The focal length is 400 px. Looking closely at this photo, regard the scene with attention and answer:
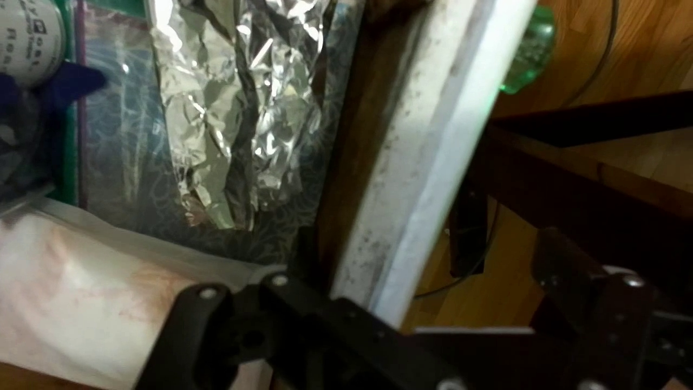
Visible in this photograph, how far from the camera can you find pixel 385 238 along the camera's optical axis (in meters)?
0.122

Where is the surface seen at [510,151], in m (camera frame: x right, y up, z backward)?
(0.228, 0.064, -0.564)

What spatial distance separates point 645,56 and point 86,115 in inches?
44.29

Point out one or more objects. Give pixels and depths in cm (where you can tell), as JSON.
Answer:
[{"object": "drawer", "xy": [423, 157], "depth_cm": 11.4}, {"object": "green glass knob", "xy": [533, 51]}]

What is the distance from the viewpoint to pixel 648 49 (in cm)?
91.5

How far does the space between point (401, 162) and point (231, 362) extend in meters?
0.075

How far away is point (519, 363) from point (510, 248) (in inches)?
40.15

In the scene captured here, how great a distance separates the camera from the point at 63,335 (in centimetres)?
20.2

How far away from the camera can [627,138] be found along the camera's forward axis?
37.36 inches

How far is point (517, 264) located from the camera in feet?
3.423

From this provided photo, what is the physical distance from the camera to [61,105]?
18.9 centimetres

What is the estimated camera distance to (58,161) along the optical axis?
0.655 ft

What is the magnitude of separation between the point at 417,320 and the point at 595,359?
3.433ft

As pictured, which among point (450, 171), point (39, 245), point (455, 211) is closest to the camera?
point (450, 171)

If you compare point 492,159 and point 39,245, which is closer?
point 39,245

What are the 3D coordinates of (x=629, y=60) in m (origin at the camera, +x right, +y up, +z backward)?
(0.647, 0.314, -0.919)

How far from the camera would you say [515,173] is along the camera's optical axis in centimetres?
55.4

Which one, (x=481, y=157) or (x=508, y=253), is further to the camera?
(x=508, y=253)
